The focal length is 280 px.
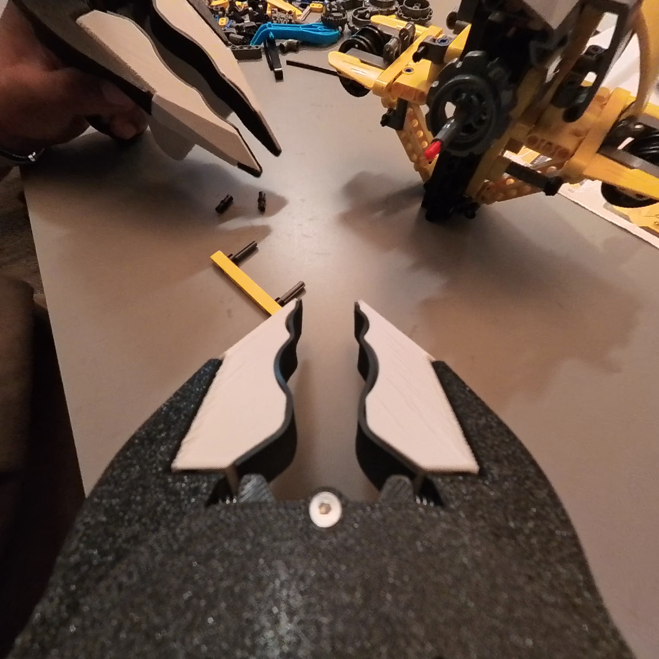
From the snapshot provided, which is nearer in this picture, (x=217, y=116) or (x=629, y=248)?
(x=217, y=116)

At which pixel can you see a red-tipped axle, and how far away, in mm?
(449,132), 122 mm

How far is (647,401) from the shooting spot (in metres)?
0.16

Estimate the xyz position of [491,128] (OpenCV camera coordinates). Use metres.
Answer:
(0.071, -0.088, 0.124)

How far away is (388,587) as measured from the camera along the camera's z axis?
43 mm

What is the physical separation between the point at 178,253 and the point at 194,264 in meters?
0.02

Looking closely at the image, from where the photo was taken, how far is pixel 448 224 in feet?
0.69

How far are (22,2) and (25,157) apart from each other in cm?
13.9

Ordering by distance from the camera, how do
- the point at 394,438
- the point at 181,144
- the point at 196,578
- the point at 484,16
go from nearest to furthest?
the point at 196,578 → the point at 394,438 → the point at 484,16 → the point at 181,144

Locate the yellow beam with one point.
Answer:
(246, 282)

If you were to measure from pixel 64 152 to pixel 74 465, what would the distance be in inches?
10.11

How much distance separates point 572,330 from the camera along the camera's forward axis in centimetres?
17.6

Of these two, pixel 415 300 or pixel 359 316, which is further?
pixel 415 300

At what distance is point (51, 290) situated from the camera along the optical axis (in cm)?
18.8

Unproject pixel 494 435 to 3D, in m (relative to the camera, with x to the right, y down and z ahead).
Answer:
(0.041, 0.026, 0.070)

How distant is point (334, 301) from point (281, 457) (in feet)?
0.41

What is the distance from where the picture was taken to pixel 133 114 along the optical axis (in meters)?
0.21

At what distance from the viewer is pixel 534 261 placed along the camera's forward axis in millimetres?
197

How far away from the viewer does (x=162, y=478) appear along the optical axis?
0.199ft
